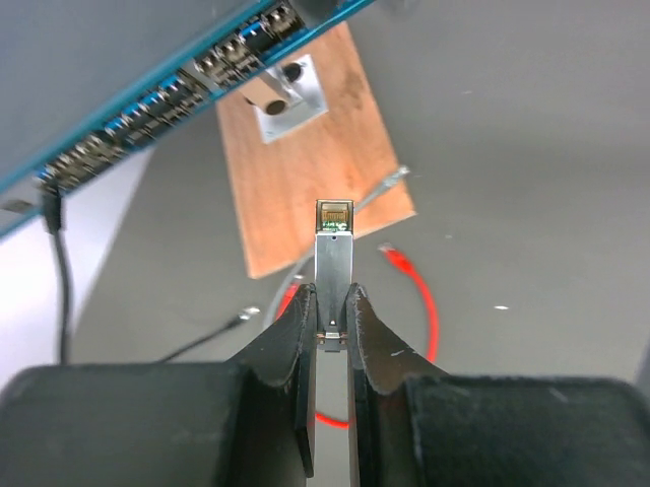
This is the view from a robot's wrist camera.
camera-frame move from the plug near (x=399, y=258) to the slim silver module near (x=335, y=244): 7.4 centimetres left, 1.6 centimetres up and 29.9 centimetres back
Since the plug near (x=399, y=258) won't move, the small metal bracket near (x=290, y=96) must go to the right in the image to meet it.
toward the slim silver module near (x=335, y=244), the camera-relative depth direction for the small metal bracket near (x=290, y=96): closer
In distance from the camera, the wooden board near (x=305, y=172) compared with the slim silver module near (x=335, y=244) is farther.
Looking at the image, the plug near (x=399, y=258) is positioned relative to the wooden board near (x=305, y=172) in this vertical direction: down.
